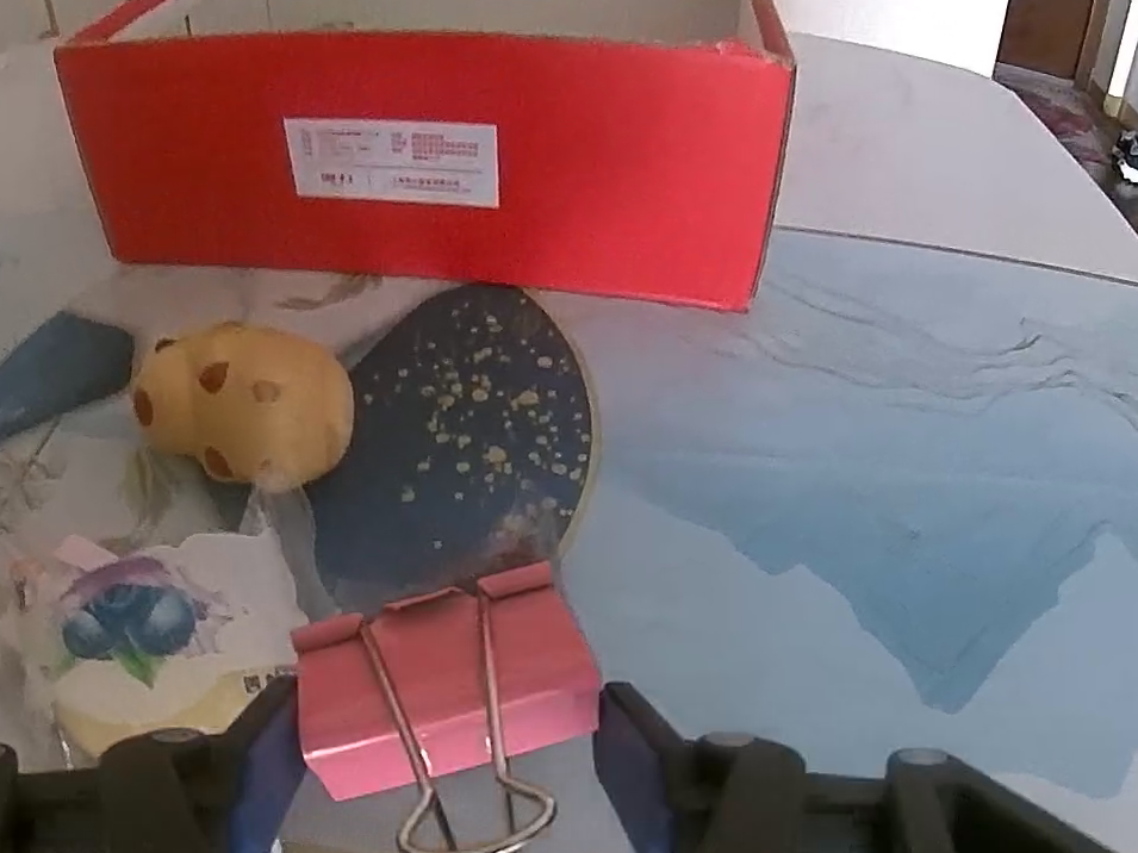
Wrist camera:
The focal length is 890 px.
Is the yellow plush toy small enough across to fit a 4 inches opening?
yes
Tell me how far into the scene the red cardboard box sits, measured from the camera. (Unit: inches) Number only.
11.4
